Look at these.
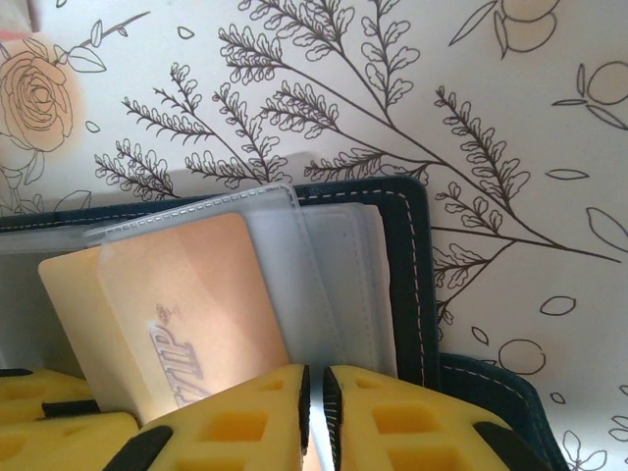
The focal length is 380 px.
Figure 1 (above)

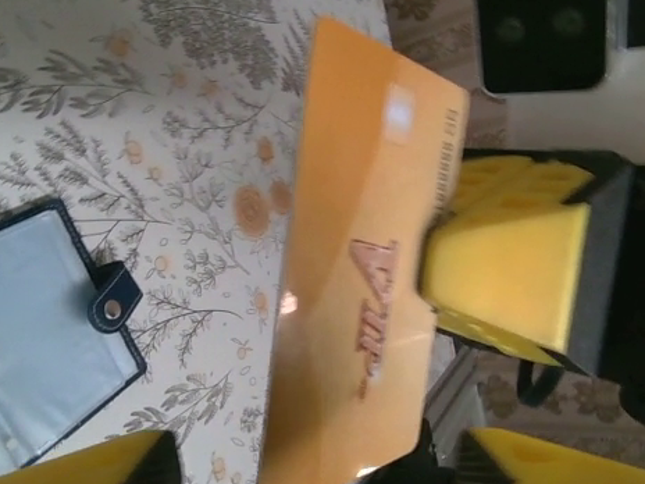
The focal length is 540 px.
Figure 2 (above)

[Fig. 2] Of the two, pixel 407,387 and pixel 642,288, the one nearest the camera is pixel 407,387.
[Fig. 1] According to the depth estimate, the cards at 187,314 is 9 cm from the camera.
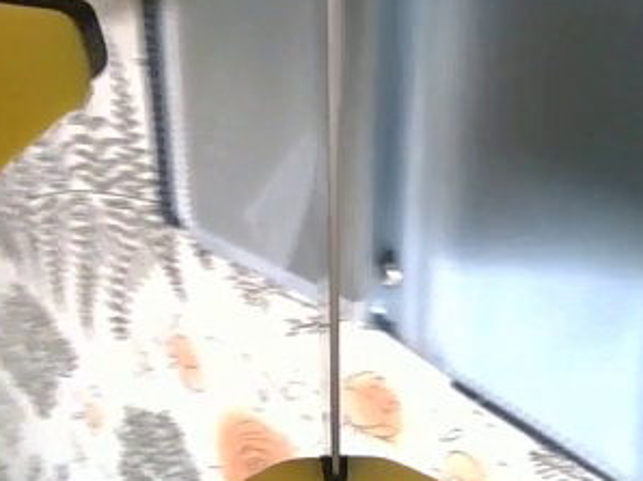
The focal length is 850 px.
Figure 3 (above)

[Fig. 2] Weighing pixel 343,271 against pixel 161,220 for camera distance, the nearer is pixel 343,271.
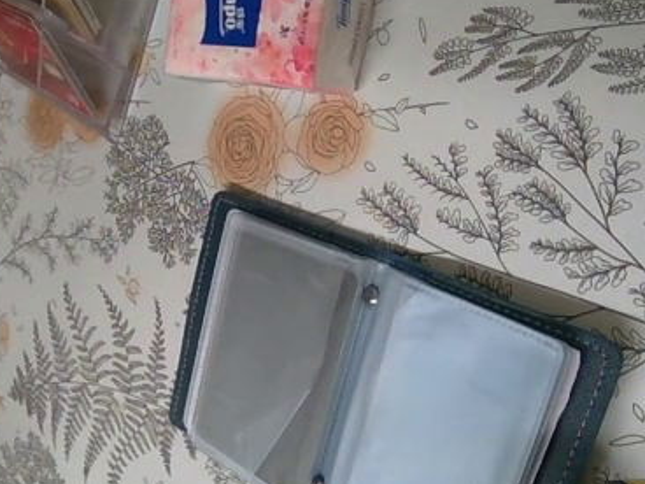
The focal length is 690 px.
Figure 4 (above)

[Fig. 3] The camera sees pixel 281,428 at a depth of 22 cm.
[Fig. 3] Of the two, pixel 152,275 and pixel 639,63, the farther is pixel 152,275.
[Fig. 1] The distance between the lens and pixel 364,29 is 7 cm.
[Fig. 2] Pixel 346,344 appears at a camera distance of 10 cm.
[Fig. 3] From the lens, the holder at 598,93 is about 12 cm away.
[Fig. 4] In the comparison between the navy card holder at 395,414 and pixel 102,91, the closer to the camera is the navy card holder at 395,414.
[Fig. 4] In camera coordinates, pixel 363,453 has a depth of 22 cm.
